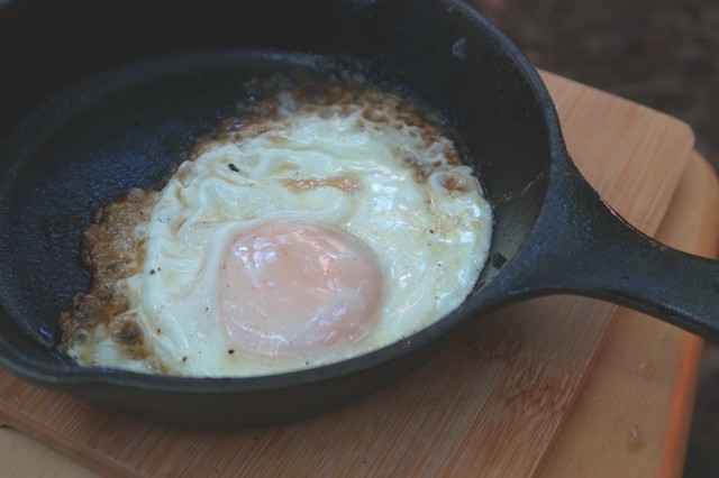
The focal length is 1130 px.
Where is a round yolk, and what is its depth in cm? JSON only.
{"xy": [299, 288], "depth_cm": 27.2}
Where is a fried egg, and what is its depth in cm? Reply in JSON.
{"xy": [283, 241], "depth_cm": 28.0}
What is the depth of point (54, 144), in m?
0.32
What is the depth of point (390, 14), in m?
0.33
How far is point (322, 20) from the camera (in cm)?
33.7
